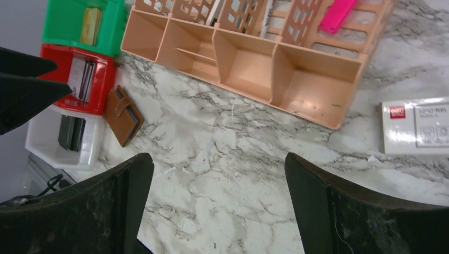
- Please say whether the brown card holder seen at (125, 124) lies to the right of the robot's hand.
- no
- Robot, how far forward along the tool axis is the brown card holder from your fingertips? Measure in cm. Round it. Write numbers in words.
- twenty-one centimetres
